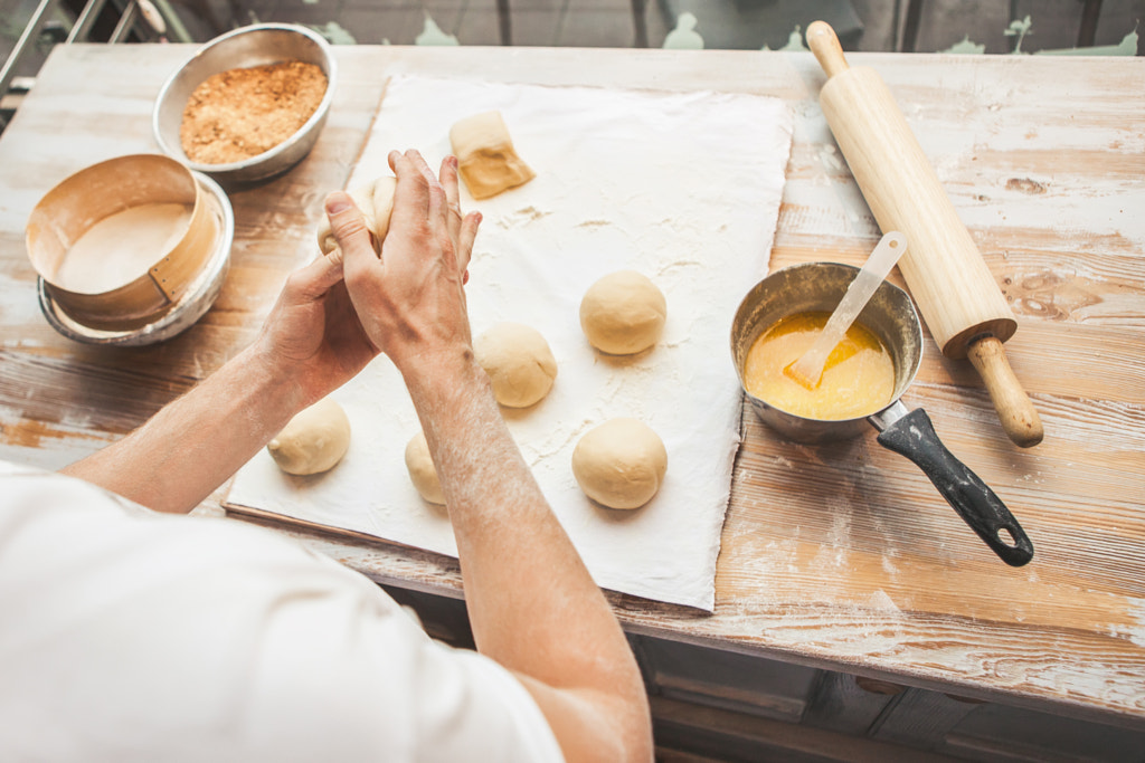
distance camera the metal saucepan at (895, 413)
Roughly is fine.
583 mm
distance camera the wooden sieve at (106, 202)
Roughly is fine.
756 mm
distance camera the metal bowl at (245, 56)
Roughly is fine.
875 mm
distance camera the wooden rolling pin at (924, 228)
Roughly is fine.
689 mm
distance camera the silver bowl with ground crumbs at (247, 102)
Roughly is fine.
852 mm
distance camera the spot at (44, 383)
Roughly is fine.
760 mm
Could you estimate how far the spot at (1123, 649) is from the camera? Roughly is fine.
565 mm
